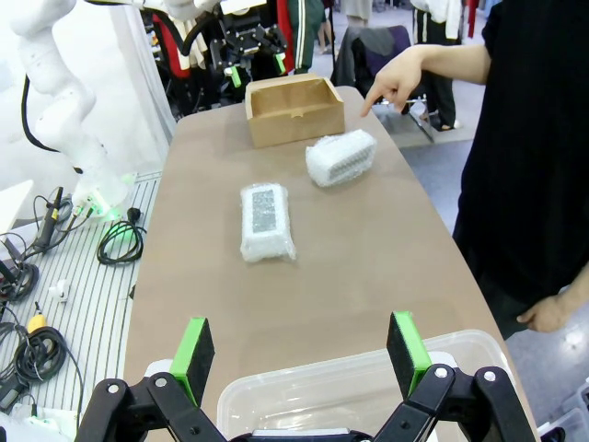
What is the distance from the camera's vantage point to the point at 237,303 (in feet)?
1.754

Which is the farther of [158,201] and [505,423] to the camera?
[158,201]

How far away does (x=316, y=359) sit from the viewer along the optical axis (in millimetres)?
453

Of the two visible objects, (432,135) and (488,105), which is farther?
(432,135)

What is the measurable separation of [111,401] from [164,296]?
520mm

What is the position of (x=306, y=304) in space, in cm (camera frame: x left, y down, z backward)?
(-1.9, 12.0, -51.9)

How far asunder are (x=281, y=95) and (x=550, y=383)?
5.171ft

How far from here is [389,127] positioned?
99.23 inches

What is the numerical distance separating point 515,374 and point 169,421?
0.500m

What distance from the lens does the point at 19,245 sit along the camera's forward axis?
92.8cm

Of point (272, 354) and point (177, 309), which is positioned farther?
point (177, 309)

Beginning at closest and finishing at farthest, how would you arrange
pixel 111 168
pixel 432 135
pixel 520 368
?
1. pixel 111 168
2. pixel 520 368
3. pixel 432 135

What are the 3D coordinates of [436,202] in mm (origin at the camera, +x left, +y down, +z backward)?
(-853, -153, -1892)

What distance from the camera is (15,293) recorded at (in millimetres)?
746

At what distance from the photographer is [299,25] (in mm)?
1594

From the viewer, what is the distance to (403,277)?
1.732ft

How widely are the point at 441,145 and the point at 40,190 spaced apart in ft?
9.527

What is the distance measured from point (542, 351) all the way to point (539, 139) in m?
1.241

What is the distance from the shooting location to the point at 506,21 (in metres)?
0.426

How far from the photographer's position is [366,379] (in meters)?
0.377

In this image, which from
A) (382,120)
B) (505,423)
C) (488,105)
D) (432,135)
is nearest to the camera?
(505,423)

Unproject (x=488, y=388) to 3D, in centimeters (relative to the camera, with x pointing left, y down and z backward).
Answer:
(-5.9, 4.9, -8.2)

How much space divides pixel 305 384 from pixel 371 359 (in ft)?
0.272
